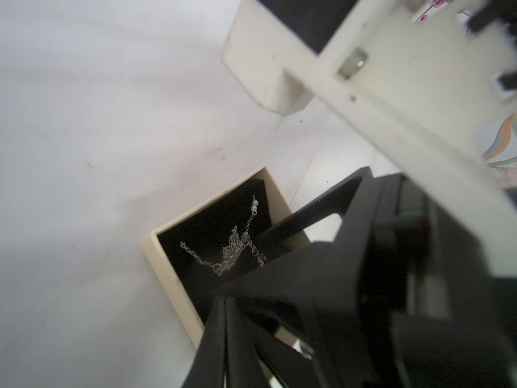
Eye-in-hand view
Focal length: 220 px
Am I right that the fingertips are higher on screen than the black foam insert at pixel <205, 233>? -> No
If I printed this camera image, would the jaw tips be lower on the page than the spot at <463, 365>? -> No
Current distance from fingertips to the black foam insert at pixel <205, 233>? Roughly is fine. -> About 4 cm
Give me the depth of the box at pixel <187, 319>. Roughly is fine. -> About 11 cm
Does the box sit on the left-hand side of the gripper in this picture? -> Yes
